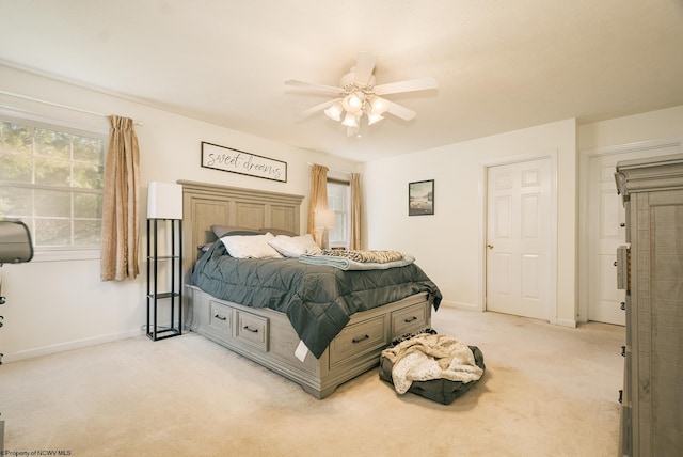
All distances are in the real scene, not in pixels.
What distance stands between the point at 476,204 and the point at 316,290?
10.4ft

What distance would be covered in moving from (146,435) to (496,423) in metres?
1.86

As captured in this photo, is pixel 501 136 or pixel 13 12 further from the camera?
pixel 501 136

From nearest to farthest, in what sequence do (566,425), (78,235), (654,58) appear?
(566,425) → (654,58) → (78,235)

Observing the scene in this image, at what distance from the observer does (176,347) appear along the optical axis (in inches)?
110

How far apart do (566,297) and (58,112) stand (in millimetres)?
5523

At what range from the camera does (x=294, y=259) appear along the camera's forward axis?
282cm

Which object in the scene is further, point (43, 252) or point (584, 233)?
point (584, 233)

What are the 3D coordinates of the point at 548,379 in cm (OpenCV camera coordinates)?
(149, 109, 221)

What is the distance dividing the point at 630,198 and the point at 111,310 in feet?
12.8

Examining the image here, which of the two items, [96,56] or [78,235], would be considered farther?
[78,235]

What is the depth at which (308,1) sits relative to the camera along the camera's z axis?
5.82 ft

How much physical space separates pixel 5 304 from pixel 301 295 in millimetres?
2513

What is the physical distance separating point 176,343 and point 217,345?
1.32 feet

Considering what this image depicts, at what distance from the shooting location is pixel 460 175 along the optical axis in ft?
14.8

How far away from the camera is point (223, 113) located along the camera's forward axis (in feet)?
11.3

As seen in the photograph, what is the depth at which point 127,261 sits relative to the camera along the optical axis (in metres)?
2.95

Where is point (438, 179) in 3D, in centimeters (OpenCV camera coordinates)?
(149, -75, 473)

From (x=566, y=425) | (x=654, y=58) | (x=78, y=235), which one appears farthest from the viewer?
(x=78, y=235)

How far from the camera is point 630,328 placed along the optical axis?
4.05 ft

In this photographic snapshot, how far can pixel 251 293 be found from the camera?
2.46 m

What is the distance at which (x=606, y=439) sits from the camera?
5.14 ft

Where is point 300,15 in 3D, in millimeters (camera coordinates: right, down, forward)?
(-253, -1311, 1884)
